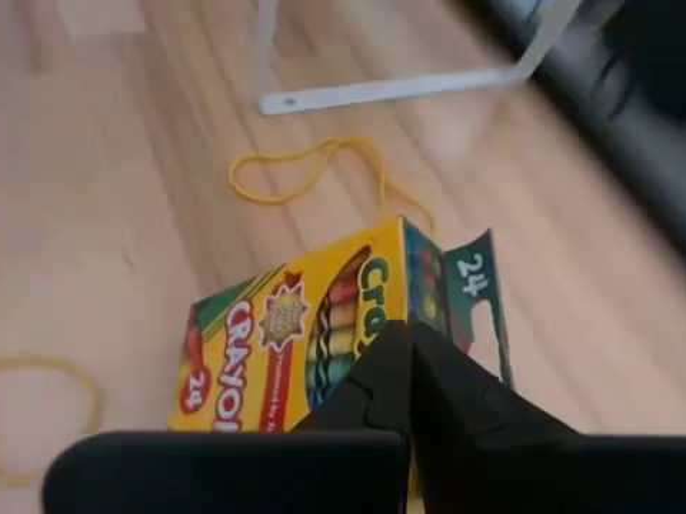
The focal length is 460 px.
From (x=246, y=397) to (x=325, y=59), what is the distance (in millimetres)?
237

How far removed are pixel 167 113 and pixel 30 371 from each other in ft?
0.464

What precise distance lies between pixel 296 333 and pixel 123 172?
14.1 centimetres

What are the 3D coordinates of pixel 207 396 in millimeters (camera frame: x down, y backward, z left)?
(44, -149, 43)

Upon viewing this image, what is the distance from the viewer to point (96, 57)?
256 millimetres

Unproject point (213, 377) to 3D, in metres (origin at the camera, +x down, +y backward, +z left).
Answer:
(0.039, -0.150, 0.041)

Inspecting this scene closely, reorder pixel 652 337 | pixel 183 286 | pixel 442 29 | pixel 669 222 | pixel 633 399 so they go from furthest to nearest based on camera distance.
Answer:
pixel 442 29 → pixel 669 222 → pixel 652 337 → pixel 633 399 → pixel 183 286

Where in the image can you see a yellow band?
(340, 142)

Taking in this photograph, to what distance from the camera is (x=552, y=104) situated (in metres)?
0.335

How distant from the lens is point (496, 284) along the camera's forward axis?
0.129 meters

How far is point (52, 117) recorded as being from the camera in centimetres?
23.1

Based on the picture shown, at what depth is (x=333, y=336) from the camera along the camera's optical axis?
0.411 feet

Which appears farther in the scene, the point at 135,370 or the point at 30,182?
the point at 30,182

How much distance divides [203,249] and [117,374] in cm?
6.3

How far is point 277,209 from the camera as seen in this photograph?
0.764 feet

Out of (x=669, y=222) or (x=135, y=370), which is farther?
(x=669, y=222)

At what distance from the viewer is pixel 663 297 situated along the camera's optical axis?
263mm

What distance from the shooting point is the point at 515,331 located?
0.227 metres
